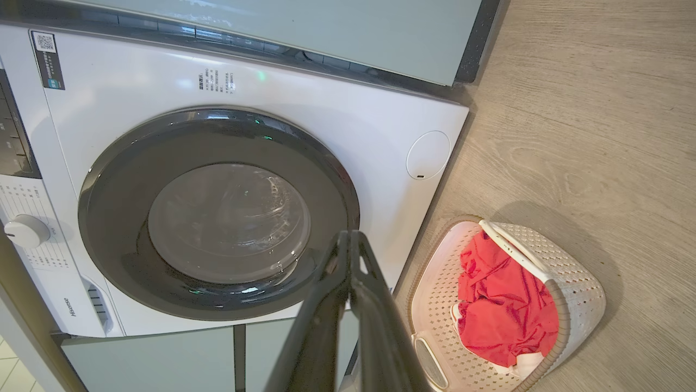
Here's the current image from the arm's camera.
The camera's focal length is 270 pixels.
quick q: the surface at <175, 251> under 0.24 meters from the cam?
no

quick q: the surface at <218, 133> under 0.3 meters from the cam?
no

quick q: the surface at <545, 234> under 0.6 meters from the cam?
yes

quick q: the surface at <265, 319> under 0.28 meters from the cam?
no

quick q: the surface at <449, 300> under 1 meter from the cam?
yes

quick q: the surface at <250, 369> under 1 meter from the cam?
yes

